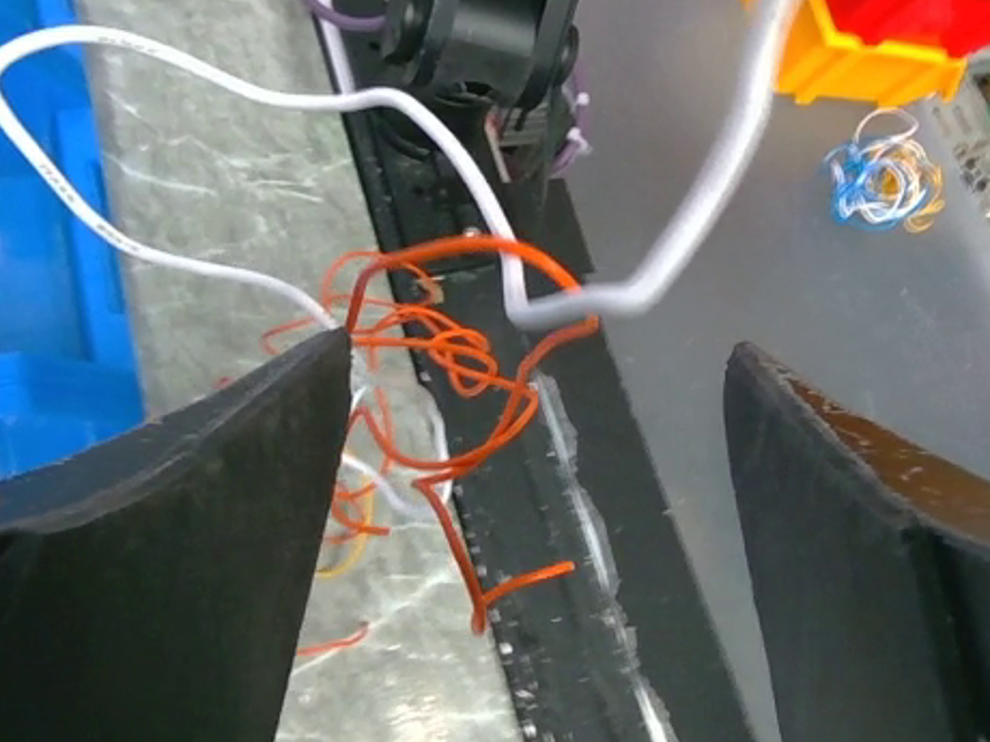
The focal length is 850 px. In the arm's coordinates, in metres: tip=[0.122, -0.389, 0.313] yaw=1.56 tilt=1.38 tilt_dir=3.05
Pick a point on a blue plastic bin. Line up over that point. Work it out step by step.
Blue plastic bin: at (1, 289)
Spot straight below the gripper: (322, 564)
Gap right in the picture ≈ -0.162 m
Gap up in the picture ≈ 0.108 m
Picture right, in the arm's axes = (cos(yaw), sin(yaw)) = (cos(1.56), sin(1.56)) = (0.011, 1.000)
Picture up, in the arm's axes = (-sin(yaw), cos(yaw)) = (-1.000, 0.011)
Move = gap right · picture right + gap up · picture up = -0.162 · (0.011, 1.000) + 0.108 · (-1.000, 0.011) = (-0.110, -0.161) m
New position = tip + move = (0.122, -0.389) + (-0.110, -0.161) = (0.012, -0.550) m
Length of the move = √((-0.110)² + (-0.161)²) = 0.195 m
Lined up to begin with (within 0.02 m)? 0.195 ≥ 0.02, so no
